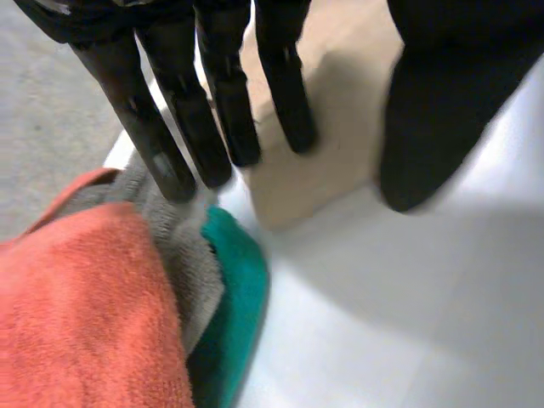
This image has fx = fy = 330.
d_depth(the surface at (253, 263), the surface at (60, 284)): 41 mm
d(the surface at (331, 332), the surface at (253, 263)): 58 mm
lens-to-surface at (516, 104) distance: 136 mm
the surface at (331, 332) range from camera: 147 mm
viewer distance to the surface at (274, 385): 153 mm
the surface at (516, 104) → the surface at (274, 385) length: 160 mm
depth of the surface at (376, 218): 156 mm
